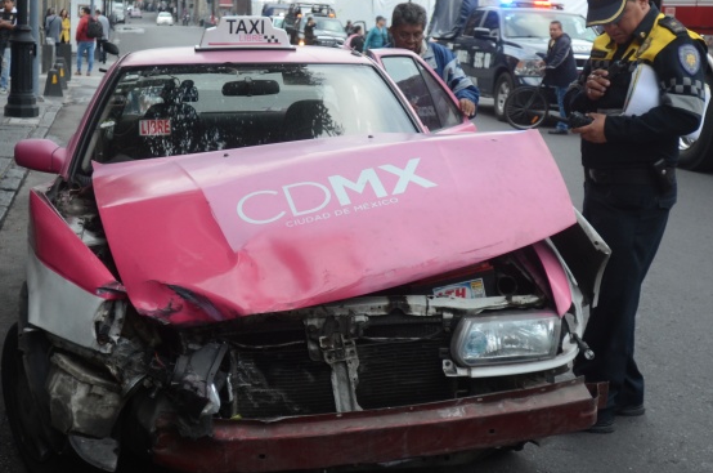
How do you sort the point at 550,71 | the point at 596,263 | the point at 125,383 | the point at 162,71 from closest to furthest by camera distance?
the point at 125,383, the point at 596,263, the point at 162,71, the point at 550,71

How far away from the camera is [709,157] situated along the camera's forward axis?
12.9 m

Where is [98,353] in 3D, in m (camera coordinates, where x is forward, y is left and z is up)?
(3.41, 0.78, -0.35)

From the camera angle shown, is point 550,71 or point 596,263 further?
point 550,71

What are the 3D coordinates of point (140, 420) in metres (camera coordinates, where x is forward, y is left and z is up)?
(3.37, 0.64, -0.55)

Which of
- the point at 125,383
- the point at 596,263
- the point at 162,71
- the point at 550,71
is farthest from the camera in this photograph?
the point at 550,71

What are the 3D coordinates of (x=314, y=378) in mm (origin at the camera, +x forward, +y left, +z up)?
(3539, 131, -441)

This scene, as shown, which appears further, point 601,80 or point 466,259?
point 601,80

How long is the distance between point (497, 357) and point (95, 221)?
1518 millimetres

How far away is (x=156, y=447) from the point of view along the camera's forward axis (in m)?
3.32

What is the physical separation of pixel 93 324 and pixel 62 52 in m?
20.2

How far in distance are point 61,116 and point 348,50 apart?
1278 cm

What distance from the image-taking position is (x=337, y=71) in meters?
5.47

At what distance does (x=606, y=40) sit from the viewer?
4.76 meters

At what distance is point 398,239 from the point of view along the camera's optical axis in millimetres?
3698

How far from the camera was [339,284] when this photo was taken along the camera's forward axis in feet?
11.4

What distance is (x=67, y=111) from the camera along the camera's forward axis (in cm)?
1882

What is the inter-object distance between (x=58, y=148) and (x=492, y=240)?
98.4 inches

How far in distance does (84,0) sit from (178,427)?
49067 mm

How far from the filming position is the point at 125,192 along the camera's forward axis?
4079mm

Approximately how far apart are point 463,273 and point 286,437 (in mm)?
930

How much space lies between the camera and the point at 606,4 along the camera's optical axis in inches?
178

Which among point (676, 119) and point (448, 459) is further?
point (676, 119)
